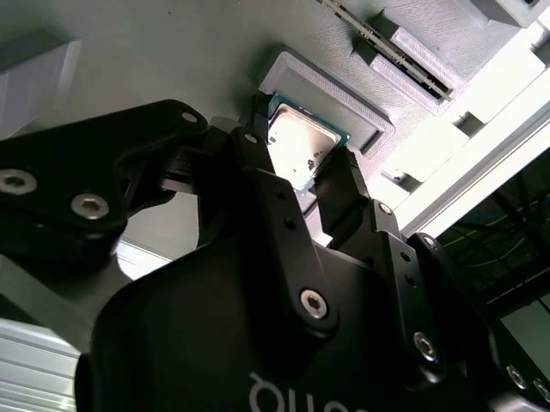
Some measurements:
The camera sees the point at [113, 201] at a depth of 0.07 m.
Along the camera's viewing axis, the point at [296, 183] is 0.16 m out.
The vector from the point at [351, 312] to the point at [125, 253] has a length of 0.17 m.
